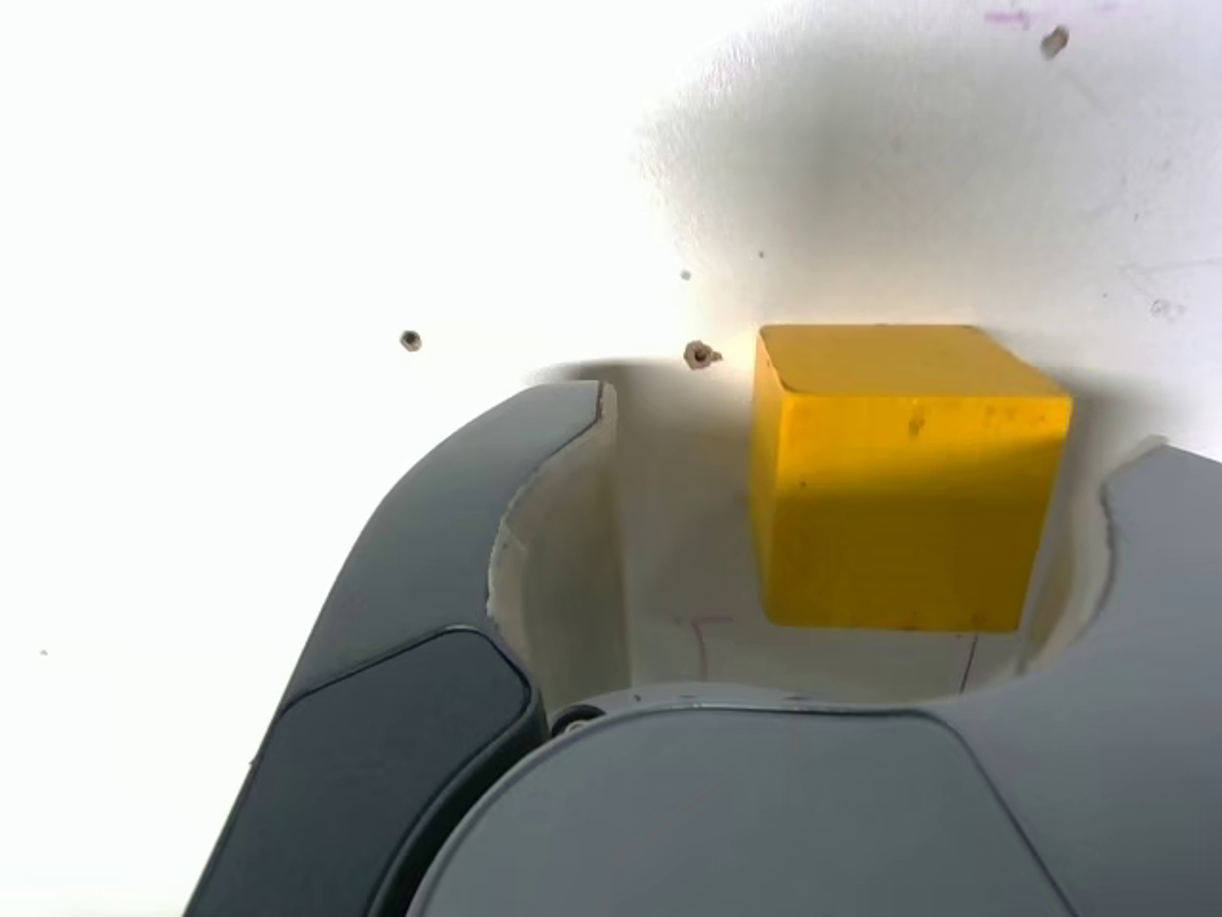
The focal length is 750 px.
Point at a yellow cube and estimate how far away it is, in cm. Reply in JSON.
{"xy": [907, 478], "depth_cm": 11.2}
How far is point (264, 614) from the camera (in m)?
0.183
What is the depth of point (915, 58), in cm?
12.3
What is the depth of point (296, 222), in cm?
14.4
